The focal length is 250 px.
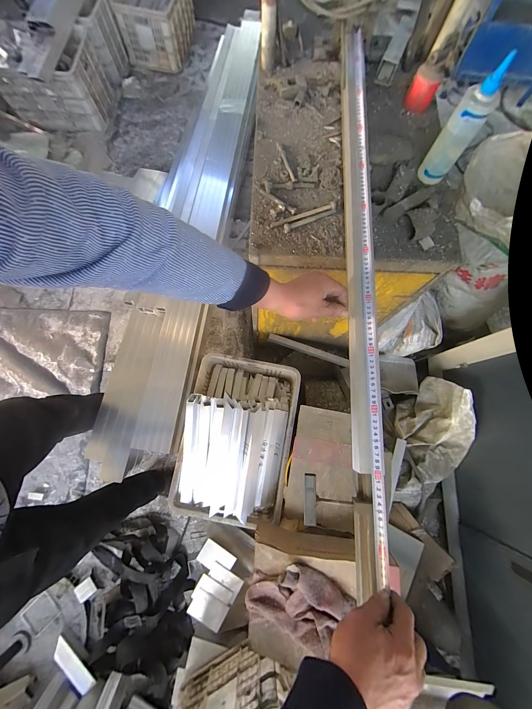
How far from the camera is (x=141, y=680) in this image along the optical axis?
879mm

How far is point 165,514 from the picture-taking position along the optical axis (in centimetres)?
102.4

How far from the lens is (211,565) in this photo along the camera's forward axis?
0.821 m

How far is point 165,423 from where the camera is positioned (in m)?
0.832

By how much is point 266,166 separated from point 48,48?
1.491 meters

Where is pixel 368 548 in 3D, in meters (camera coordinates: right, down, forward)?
(0.151, 0.291, 0.371)

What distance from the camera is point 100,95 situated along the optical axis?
4.512 ft

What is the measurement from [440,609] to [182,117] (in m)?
2.552

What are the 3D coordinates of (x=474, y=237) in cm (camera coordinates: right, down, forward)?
(67.0, -37.3, 83.8)

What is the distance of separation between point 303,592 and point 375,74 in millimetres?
1285

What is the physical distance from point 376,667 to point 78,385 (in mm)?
1326

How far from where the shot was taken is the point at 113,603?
3.011ft

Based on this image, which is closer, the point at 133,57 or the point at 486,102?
the point at 486,102

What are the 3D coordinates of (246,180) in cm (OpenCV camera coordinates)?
(-11.2, -95.4, 141.9)

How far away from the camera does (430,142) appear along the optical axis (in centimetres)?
59.3

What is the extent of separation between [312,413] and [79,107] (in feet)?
6.369

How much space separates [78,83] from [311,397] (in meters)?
1.898

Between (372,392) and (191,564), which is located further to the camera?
(191,564)

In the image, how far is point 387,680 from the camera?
0.252m

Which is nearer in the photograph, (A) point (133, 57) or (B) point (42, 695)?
(B) point (42, 695)

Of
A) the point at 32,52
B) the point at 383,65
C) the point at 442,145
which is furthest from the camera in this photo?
the point at 32,52

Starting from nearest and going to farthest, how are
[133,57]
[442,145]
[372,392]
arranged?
[372,392] < [442,145] < [133,57]

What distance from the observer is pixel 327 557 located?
0.638 meters
